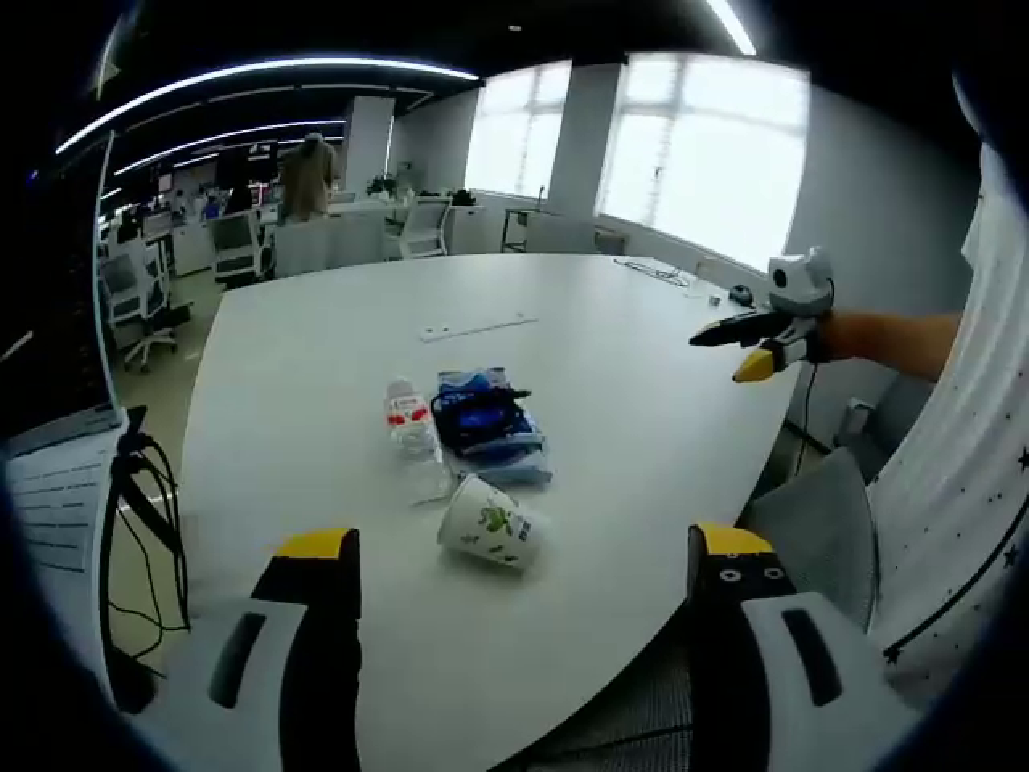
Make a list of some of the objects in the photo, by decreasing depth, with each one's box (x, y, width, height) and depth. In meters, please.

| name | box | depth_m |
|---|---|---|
| white curtain | [465, 61, 106, 137] | 3.253 |
| gray office chair | [387, 196, 63, 63] | 2.505 |
| black computer mouse | [728, 285, 26, 22] | 1.502 |
| black cable bundle | [431, 388, 100, 69] | 0.425 |
| clear plastic bottle | [386, 378, 66, 125] | 0.336 |
| white paper cup | [437, 474, 106, 95] | 0.261 |

